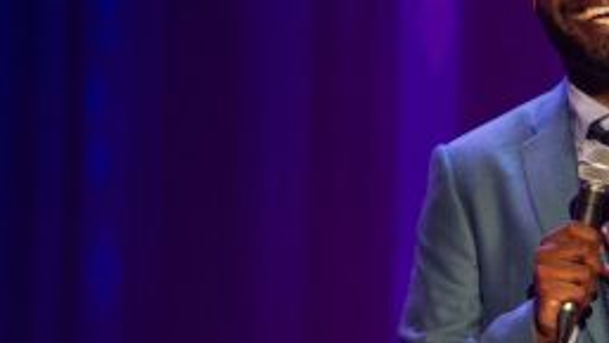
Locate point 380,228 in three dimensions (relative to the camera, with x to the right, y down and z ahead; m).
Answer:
(0.17, 0.12, 9.17)

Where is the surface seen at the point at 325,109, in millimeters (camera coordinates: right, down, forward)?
(47, -137, 9321)

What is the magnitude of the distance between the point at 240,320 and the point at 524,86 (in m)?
0.91

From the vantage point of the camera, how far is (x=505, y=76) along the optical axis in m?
8.99

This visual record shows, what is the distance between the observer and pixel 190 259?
9513mm

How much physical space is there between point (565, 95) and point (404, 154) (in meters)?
3.77

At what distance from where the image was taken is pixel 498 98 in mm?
8964

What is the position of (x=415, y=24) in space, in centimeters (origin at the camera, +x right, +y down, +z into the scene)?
(24, -32, 912)

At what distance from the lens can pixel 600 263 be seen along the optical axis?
14.9ft

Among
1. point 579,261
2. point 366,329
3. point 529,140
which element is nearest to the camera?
point 579,261

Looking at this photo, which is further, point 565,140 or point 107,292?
point 107,292

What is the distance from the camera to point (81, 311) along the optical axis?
9.65 metres

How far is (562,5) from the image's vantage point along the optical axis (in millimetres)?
5176

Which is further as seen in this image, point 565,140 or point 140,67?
point 140,67

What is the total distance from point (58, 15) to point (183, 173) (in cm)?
55

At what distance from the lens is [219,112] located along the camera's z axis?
31.4 ft

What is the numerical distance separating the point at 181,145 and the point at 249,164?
0.21m

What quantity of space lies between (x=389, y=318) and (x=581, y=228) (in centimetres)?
466

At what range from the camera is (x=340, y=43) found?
9307 mm

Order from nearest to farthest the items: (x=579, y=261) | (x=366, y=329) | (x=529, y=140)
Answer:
(x=579, y=261) → (x=529, y=140) → (x=366, y=329)

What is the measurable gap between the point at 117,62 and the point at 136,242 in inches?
17.1

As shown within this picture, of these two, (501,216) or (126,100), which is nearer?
(501,216)

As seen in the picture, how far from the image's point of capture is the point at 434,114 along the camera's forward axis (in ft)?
29.7
